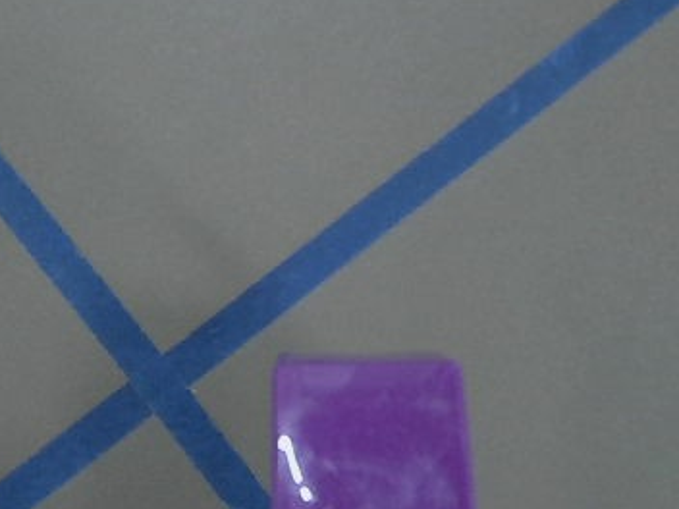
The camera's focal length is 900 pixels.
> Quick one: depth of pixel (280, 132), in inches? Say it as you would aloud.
Nine inches.
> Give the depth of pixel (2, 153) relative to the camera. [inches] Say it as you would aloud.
Nine inches.
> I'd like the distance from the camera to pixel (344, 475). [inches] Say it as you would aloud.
Six inches.
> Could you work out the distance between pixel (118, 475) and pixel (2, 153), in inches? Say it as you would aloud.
Three inches.
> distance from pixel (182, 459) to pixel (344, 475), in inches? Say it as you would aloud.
Three inches.
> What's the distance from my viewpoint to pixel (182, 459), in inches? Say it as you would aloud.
Eight inches.
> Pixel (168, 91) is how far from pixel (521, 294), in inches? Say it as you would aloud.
Four inches.
